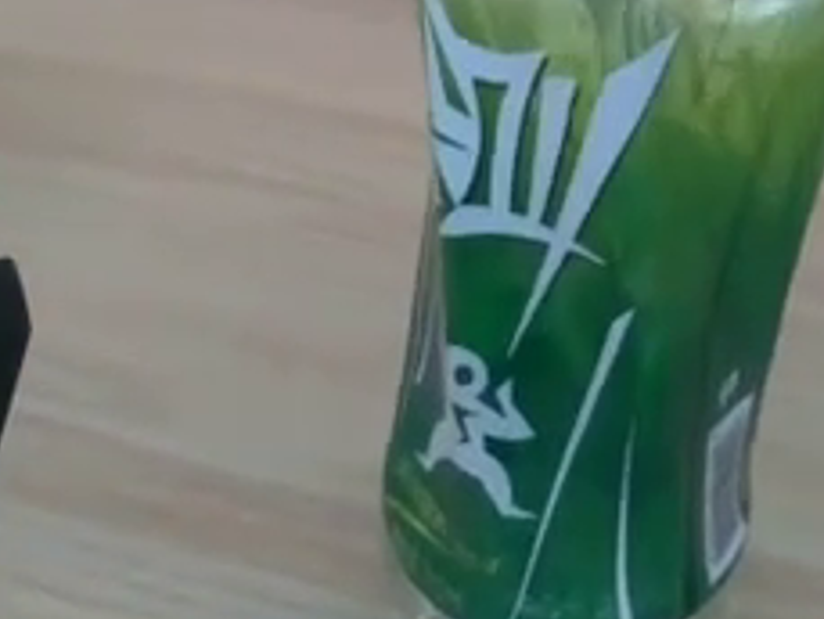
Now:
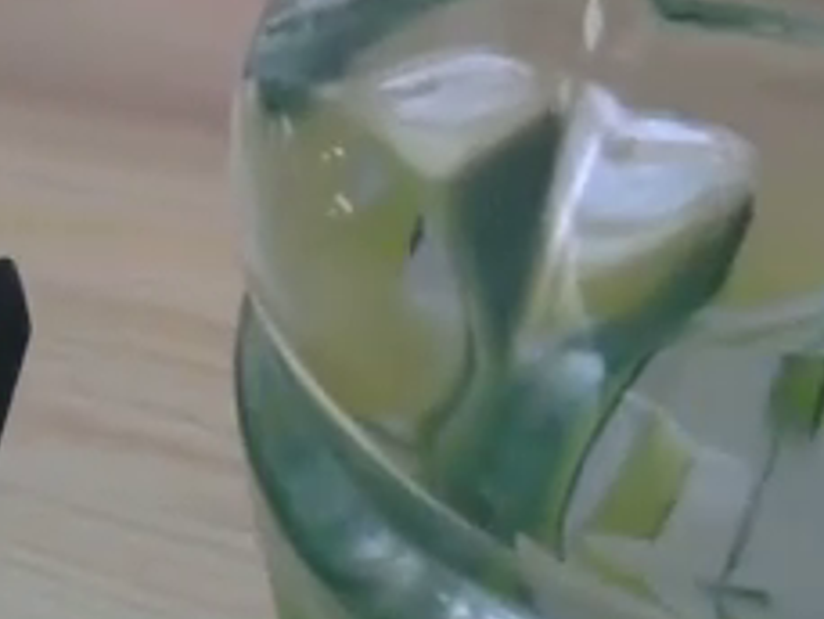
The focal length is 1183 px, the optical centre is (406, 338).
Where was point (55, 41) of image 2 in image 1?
out of view
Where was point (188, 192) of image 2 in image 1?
[267, 13]
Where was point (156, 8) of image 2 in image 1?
out of view
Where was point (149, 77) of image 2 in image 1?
out of view
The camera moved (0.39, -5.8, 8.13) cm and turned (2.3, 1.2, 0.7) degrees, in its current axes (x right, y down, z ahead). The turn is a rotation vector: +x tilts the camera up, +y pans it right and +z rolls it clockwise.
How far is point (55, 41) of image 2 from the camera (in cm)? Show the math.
Same point in image 1: out of view, so can't triangulate
Estimated depth ≈ 43.7 cm
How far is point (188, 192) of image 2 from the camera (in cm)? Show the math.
Same point in image 1: (267, 13)
Lens distortion: small
Corrected for the turn = (267, 13) rotated by (-2.3, -1.2, -0.7) degrees = (240, 65)
Shift in y = 65 − 192 = -127 px
Pixels from centre = 65 − 338 = -273 px
Depth = (focal length × move down − pixels from centre × move ahead) ÷ shift = (1183 × (-5.8) − (-273) × 8.13) ÷ (-127) = (-6861.4 − (-2219.49)) ÷ (-127) = -4641.91 ÷ (-127) = 36.6 cm
